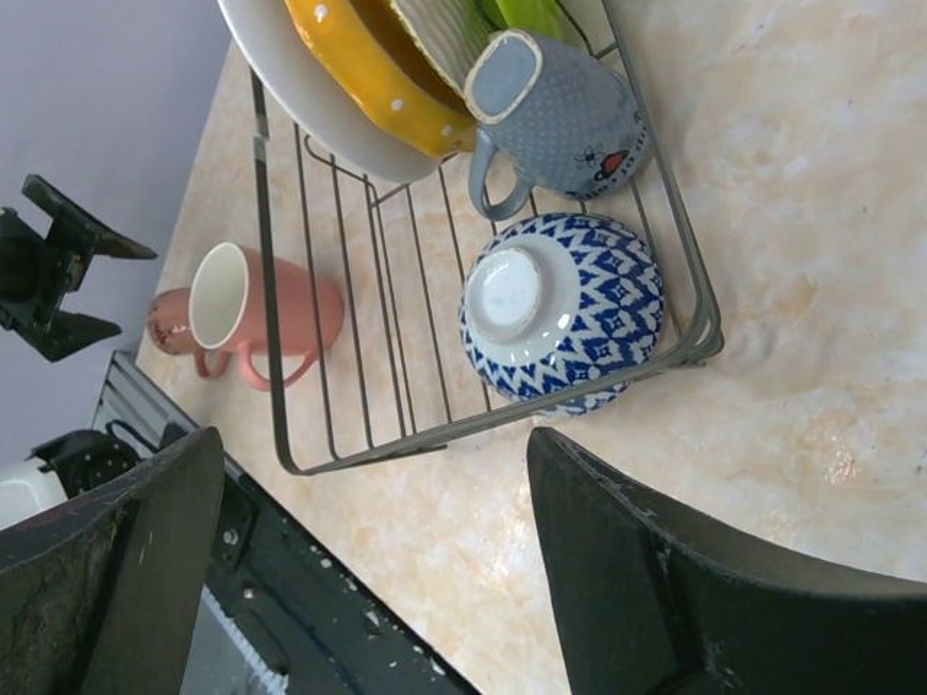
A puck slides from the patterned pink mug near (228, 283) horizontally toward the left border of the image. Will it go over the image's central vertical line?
no

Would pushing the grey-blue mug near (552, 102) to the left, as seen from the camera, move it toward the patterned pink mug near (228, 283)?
yes

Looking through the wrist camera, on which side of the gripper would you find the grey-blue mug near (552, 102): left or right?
right

